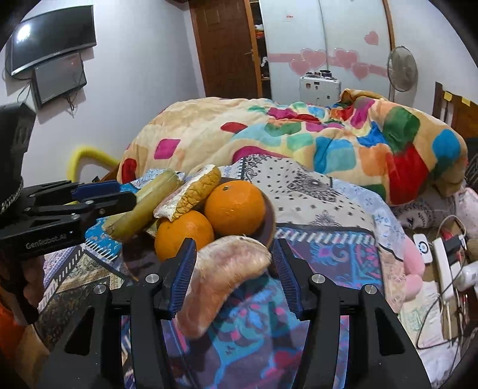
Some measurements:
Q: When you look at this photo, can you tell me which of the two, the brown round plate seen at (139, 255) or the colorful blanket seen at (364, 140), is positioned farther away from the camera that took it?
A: I think the colorful blanket.
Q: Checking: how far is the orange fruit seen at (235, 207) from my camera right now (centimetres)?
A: Estimated at 17.7 centimeters.
